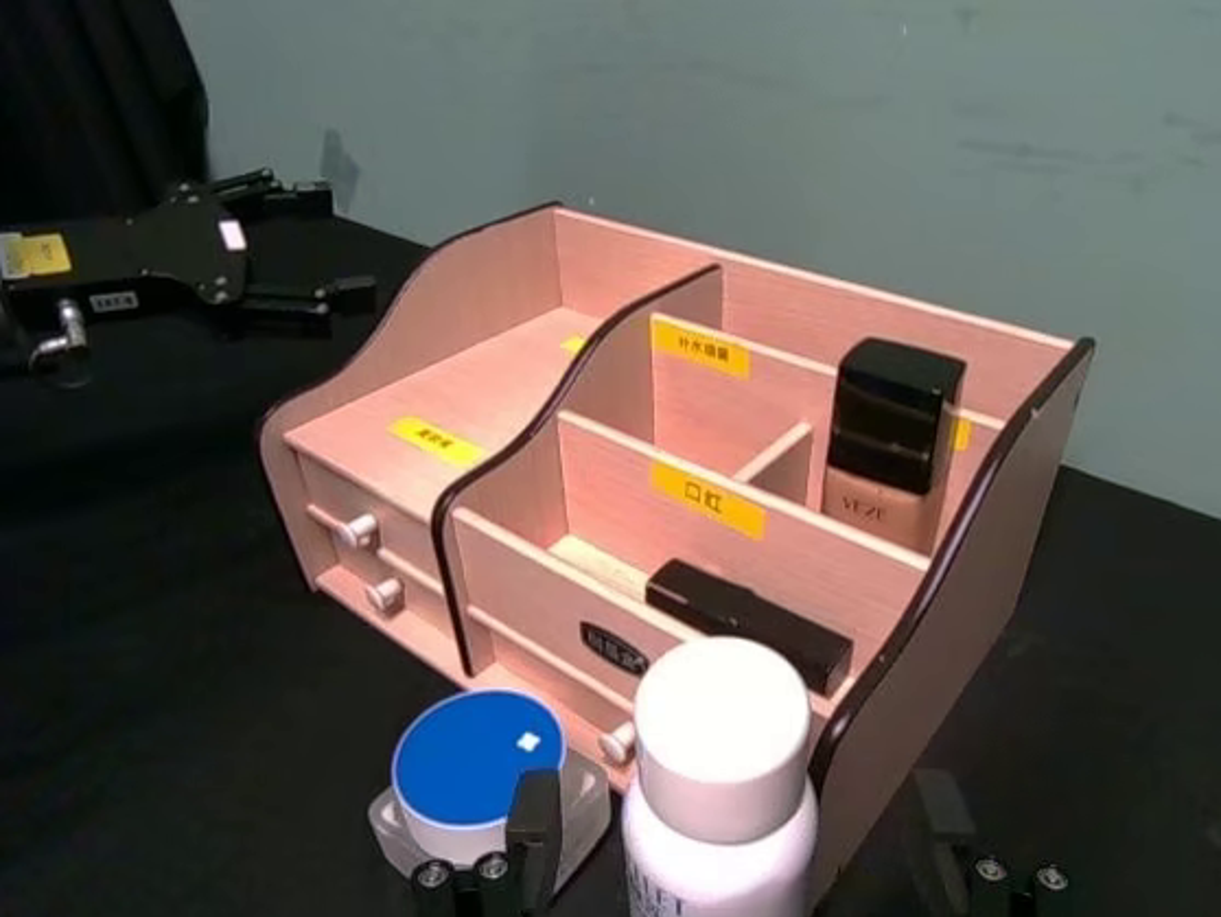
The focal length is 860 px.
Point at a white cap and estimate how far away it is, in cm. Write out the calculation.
Position in the image: (723, 712)
Opposite edges: (722, 637), (722, 841)
Apparent size = 841 - 637 = 204 px
Physical size ≈ 4.0 cm
Distance from the camera = focal length * physical size / apparent size = 860 * 4.0 / 204 = 16.9 cm
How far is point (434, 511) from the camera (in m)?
0.31
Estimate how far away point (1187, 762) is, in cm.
33.0
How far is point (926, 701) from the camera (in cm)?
30.3
